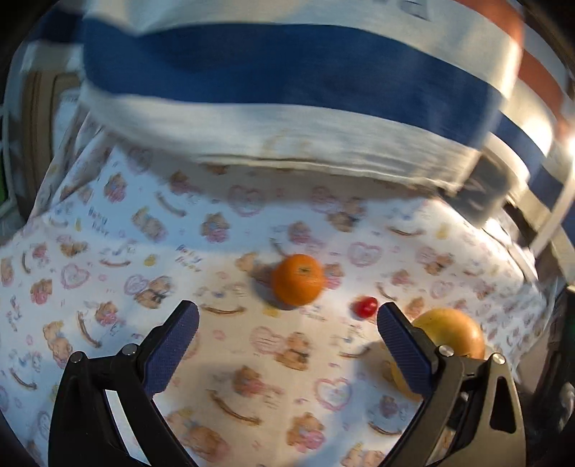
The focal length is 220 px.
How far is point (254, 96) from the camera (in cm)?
11.7
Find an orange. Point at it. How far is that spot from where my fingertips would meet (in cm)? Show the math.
Where the fingertips would meet: pixel (285, 297), depth: about 13.1 cm
Orange: pixel (298, 281), depth: about 19.2 cm
Forward = object depth - fingertip depth = 19.2 - 13.1 = 6.1 cm
Right of the fingertips: about 1.1 cm
Down from the fingertips: about 0.2 cm
Distance = sqrt(forward^2 + right^2 + down^2) = sqrt(6.1^2 + 1.1^2 + 0.2^2) = 6.2 cm
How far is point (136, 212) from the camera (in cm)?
20.4
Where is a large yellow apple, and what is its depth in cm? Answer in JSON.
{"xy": [448, 326], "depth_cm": 13.3}
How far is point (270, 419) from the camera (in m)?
0.118
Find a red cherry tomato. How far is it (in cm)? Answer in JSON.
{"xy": [366, 307], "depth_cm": 22.2}
